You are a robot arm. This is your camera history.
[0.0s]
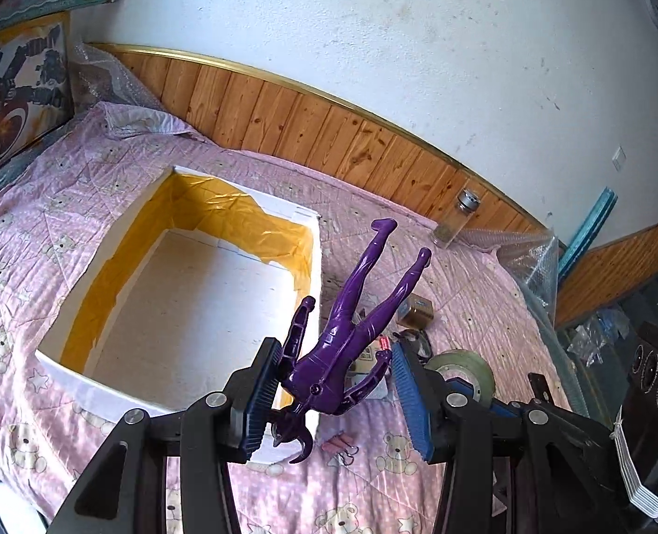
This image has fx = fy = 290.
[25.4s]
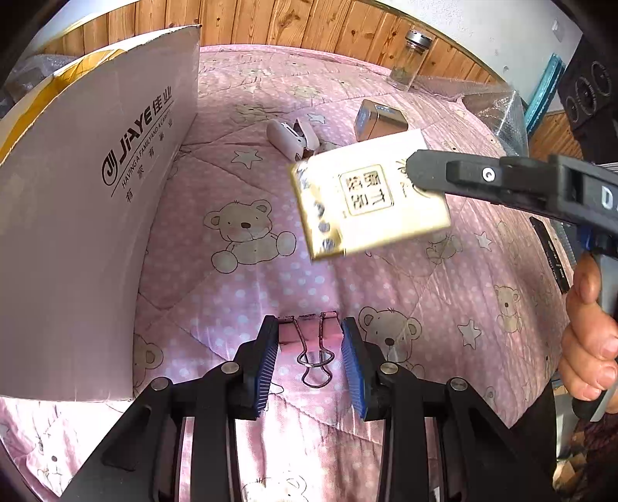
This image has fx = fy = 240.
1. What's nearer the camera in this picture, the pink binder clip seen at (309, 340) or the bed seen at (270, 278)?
That would be the pink binder clip.
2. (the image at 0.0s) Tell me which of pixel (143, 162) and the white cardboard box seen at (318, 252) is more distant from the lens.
Looks like pixel (143, 162).
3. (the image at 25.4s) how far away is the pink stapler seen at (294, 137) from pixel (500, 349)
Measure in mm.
Estimated: 289 mm.
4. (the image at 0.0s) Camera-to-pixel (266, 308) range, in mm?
Its depth is about 398 mm.
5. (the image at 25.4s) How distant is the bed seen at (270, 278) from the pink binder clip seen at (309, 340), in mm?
It comes to 52 mm.
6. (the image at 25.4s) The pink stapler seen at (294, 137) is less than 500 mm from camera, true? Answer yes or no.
Yes
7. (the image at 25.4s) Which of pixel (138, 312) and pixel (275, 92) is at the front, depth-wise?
That would be pixel (138, 312).
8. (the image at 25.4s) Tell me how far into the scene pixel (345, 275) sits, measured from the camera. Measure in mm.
About 165 mm.
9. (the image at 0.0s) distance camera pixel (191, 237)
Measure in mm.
The camera is 411 mm from pixel (191, 237).
